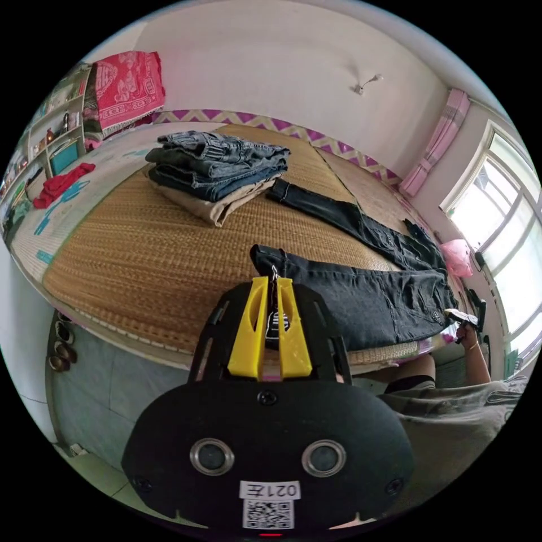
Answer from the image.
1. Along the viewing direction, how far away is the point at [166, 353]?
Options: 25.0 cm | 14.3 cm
25.0 cm
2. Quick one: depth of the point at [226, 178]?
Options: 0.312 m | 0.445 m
0.445 m
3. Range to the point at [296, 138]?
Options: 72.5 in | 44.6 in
72.5 in
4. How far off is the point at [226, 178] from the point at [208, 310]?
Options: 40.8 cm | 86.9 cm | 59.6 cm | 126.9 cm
40.8 cm
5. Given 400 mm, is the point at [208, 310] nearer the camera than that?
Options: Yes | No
Yes
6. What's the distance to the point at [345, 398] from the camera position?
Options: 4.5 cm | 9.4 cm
4.5 cm
